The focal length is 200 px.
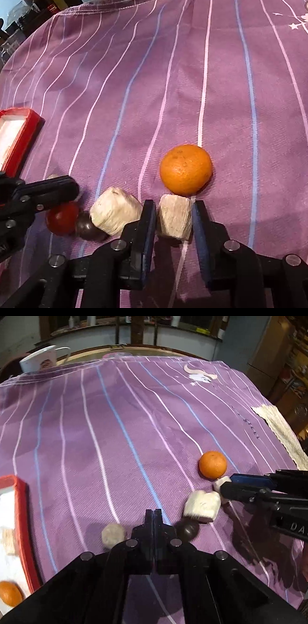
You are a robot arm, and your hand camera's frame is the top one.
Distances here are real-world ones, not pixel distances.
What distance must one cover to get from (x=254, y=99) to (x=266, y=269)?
0.14 metres

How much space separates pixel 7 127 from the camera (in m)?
0.33

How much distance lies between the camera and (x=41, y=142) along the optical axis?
241 millimetres

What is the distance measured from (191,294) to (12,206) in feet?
0.43

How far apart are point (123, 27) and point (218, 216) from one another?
35.3 cm

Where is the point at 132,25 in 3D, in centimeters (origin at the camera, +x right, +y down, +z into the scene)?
(-4.3, -22.6, 30.7)

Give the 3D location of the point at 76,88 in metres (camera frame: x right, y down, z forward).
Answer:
(-0.112, -0.092, 0.267)

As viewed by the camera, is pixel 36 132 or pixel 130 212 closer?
pixel 130 212

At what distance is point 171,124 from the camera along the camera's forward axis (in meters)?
0.17

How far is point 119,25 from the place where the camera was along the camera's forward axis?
34.1cm

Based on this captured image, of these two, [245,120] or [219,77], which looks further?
[219,77]

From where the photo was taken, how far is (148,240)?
3.48 inches

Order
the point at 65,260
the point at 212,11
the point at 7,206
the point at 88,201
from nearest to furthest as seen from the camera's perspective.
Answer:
the point at 65,260, the point at 7,206, the point at 88,201, the point at 212,11

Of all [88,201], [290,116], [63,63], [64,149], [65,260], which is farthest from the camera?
[63,63]

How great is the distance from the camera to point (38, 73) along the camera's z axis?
1.089 feet

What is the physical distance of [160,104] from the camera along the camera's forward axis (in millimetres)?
188

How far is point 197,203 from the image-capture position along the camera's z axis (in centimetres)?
11.4

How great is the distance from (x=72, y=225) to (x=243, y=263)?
13.3cm

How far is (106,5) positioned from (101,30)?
0.06m

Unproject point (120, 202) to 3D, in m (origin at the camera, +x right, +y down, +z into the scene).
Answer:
(-0.021, 0.031, 0.126)

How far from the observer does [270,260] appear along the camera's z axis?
6.5cm

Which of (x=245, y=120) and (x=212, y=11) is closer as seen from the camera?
(x=245, y=120)

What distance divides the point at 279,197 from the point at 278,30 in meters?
0.20
